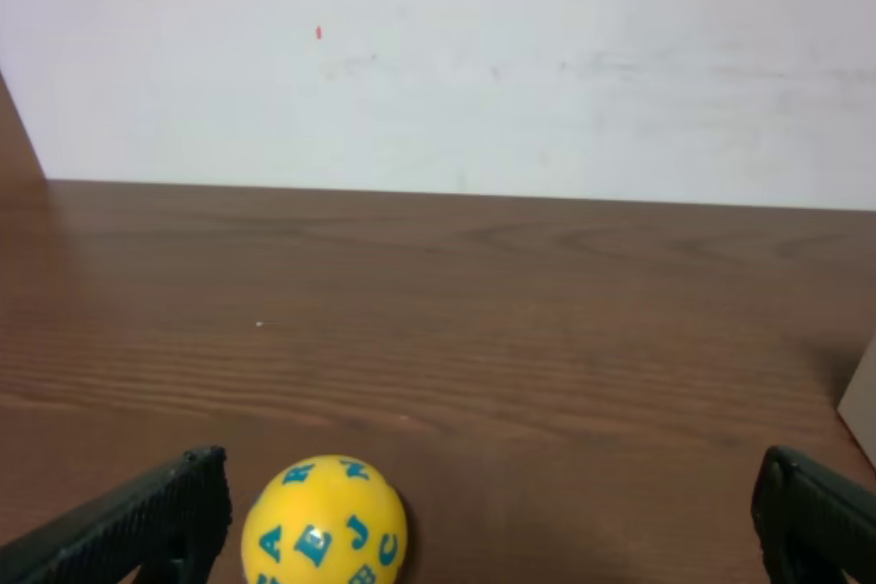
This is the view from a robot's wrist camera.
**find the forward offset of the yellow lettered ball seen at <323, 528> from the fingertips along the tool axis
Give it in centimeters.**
7.0

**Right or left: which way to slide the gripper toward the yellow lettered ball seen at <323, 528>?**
left

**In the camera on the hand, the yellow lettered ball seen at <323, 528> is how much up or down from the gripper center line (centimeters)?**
down by 9.9

